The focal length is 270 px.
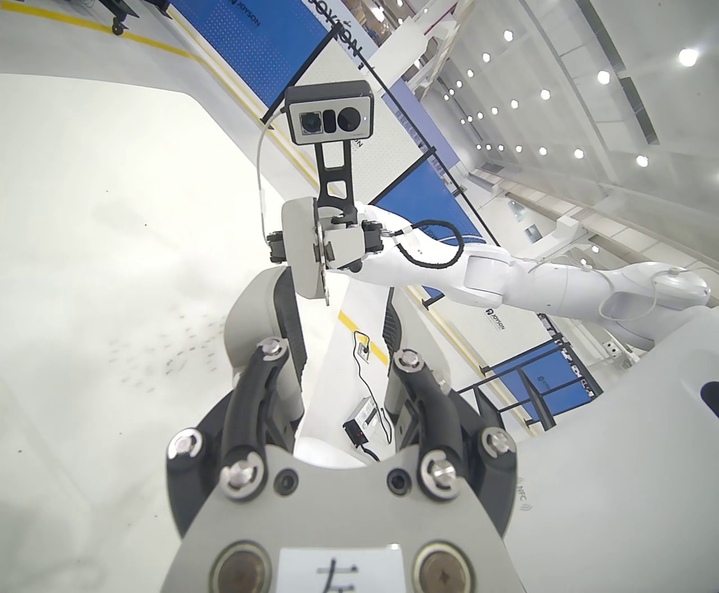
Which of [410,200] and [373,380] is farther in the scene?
[410,200]

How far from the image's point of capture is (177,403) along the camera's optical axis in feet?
0.865

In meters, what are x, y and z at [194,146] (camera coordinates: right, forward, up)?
(-0.304, 0.511, 0.292)

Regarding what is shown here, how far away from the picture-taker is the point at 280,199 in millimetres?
681

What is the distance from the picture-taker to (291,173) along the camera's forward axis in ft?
9.170

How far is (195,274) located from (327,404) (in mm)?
1192

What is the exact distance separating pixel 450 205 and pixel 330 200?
304.5 cm

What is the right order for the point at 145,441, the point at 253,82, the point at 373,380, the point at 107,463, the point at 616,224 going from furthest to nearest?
1. the point at 616,224
2. the point at 253,82
3. the point at 373,380
4. the point at 145,441
5. the point at 107,463

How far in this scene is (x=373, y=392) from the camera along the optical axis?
5.767 ft

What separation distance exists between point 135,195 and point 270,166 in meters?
2.446

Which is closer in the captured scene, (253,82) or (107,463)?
(107,463)

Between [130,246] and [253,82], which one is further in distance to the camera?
[253,82]

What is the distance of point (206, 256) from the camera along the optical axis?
39.4 centimetres

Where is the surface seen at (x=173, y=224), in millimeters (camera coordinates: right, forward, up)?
(-253, 378, 103)

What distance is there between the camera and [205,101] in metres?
2.134

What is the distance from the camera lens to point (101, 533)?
0.174m

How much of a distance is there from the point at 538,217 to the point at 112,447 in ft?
21.624

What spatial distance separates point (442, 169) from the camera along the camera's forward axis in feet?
9.284

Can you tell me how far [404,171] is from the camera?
9.561 ft

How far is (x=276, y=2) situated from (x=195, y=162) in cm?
314.7

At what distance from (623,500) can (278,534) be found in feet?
1.303

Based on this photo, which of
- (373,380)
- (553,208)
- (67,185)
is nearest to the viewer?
(67,185)

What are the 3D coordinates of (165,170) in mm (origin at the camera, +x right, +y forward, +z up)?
(-296, 418, 202)
